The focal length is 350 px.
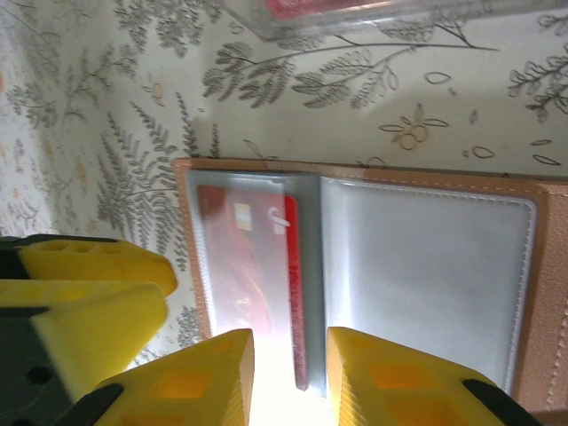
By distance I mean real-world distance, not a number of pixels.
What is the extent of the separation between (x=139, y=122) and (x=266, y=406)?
170 millimetres

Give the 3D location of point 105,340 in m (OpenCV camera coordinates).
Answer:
(-0.058, 0.041, 0.110)

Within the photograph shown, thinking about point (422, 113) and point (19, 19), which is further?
point (19, 19)

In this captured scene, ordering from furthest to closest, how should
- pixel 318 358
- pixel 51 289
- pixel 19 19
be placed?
pixel 19 19 > pixel 318 358 > pixel 51 289

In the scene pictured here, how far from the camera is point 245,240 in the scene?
0.462 ft

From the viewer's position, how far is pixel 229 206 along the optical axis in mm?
141

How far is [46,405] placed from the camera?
102 mm

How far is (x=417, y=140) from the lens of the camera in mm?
102

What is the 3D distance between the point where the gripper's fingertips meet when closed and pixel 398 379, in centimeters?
3.1

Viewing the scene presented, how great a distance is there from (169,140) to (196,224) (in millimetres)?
50

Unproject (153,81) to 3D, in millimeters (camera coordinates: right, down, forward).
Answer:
(-67, -66, 173)

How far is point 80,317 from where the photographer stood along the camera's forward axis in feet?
0.34

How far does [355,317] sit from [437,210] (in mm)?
48

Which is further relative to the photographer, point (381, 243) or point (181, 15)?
point (181, 15)

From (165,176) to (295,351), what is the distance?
4.50 inches

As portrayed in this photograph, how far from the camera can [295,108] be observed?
0.12 meters

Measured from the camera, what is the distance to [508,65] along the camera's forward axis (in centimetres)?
8.4

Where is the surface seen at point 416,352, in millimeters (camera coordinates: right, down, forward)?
(28, 30, 73)

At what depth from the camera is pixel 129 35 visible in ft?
0.57

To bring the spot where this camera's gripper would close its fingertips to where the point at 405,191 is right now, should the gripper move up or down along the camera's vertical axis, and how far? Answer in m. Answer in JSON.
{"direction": "up", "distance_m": 0.041}

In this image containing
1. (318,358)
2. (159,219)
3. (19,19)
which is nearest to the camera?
(318,358)

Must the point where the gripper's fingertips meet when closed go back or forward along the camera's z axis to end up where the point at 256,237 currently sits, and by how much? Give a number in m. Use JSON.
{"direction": "forward", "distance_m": 0.043}

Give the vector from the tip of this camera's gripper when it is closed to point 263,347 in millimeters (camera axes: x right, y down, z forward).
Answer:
(-12, 24, 60)

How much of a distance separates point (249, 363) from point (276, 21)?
10.9 centimetres

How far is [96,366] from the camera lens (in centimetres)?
10.8

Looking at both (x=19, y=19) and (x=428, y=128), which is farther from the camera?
(x=19, y=19)

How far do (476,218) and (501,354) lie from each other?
0.121ft
